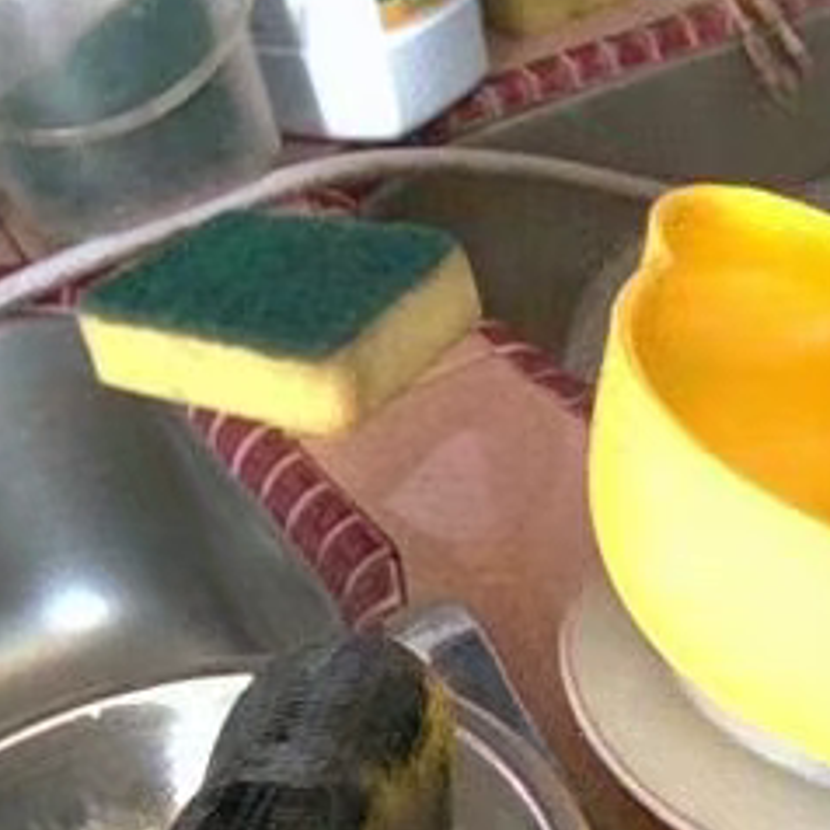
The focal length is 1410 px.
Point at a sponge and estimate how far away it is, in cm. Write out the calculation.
Position in the image: (284, 322)
Endpoints: (81, 309), (461, 333)
Apparent size = sqrt((461 - 81)^2 + (333 - 309)^2) = 381 px
Actual size ≈ 11.1 cm
Distance from the camera = focal length * actual size / apparent size = 1410 * 11.1 / 381 = 41.1 cm
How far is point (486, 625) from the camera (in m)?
0.310
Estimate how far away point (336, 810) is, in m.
0.078
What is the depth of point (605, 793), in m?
0.268
